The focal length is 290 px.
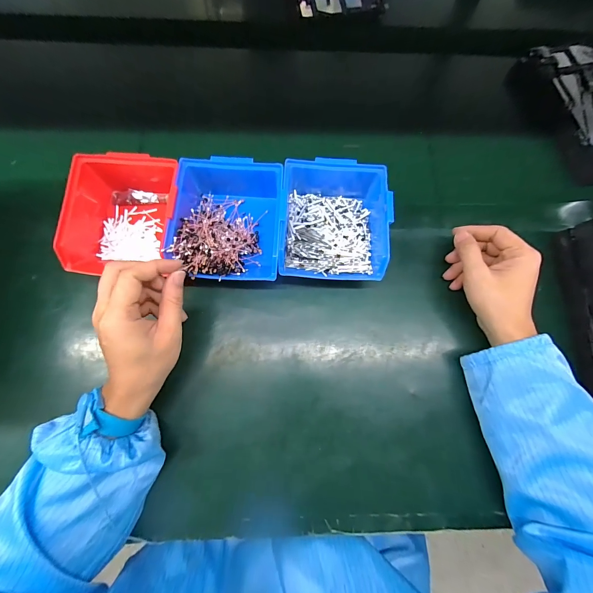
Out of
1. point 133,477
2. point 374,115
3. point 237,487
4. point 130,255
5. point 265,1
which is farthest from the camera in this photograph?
point 374,115

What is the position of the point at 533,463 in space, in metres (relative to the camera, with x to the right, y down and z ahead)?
(0.230, 0.162, 0.280)

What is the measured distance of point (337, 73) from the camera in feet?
2.794

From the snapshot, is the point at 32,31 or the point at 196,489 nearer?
the point at 196,489

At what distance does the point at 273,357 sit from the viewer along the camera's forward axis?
35.1 cm

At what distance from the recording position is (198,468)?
319mm

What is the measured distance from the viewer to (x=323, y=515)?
311 millimetres

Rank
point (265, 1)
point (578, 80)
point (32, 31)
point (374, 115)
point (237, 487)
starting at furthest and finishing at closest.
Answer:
point (374, 115) → point (265, 1) → point (32, 31) → point (578, 80) → point (237, 487)

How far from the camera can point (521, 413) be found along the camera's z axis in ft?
0.947

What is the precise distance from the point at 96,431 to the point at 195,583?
7.41 inches

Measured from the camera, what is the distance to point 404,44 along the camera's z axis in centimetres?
78.0

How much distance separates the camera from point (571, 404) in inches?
10.95

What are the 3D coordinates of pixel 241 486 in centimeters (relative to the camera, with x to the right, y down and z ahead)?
(-6.0, 20.6, 31.3)

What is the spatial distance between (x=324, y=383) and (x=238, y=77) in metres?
0.881

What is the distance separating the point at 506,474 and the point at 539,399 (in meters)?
0.086

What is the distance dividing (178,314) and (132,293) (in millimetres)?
45

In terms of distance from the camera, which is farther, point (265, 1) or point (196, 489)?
point (265, 1)

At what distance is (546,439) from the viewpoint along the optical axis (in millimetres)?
275

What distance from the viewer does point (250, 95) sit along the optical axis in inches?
33.44

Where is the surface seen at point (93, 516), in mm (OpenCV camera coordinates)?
(-186, 201, 265)

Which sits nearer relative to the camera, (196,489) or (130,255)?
(196,489)

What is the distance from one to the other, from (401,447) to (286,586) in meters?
0.191

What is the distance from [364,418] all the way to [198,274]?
25.1 cm
